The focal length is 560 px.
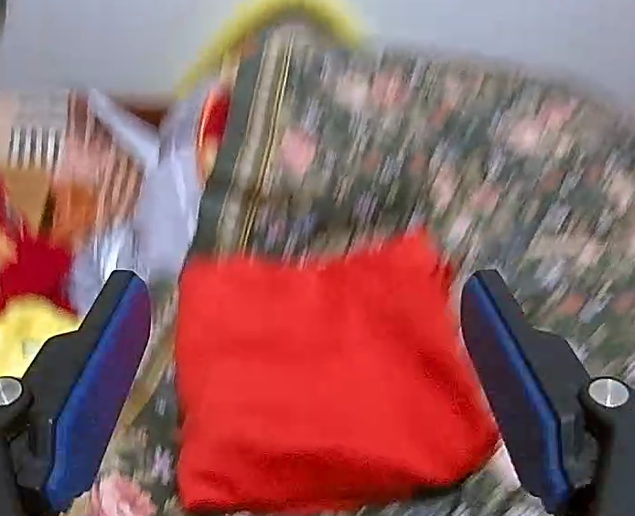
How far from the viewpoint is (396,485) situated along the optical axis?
381 millimetres

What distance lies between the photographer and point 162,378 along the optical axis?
46.5cm

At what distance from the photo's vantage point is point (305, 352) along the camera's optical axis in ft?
1.461

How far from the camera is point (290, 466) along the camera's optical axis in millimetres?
366

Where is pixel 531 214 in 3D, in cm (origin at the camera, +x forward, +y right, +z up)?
(63.3, 25.3, 4.4)

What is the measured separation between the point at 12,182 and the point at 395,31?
3.618 ft

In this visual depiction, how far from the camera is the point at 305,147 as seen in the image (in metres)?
0.618

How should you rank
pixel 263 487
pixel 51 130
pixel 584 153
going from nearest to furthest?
pixel 263 487
pixel 584 153
pixel 51 130

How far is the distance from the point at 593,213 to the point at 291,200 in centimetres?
36.2

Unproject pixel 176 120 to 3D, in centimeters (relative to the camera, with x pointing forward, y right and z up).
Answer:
(74.0, -19.6, 18.6)

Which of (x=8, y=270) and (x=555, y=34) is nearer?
(x=8, y=270)

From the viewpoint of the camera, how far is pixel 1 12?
4.343 feet

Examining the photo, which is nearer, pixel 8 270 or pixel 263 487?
pixel 263 487

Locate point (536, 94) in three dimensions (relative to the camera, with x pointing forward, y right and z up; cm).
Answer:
(79.8, 34.3, 24.1)

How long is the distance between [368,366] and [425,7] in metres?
1.234

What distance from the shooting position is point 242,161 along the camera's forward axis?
602mm

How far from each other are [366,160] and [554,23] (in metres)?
1.148

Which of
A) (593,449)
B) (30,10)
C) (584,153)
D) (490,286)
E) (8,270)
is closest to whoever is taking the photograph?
(593,449)

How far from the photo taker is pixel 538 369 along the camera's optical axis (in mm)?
92

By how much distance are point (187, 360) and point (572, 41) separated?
4.986ft

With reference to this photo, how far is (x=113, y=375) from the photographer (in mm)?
100

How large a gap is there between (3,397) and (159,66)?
155.1 centimetres
